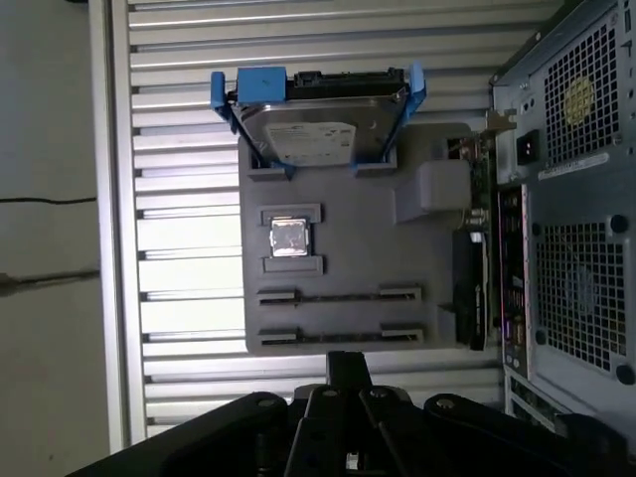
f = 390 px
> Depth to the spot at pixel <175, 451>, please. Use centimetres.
Approximately 8.5 cm.
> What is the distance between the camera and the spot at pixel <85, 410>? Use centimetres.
116.0 cm.
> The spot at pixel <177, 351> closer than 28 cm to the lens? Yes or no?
No
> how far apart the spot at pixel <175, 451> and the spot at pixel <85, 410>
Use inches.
Approximately 52.9 in.
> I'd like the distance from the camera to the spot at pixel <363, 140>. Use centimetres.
The depth is 28.2 cm.
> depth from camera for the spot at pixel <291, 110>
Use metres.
0.221 m, roughly.
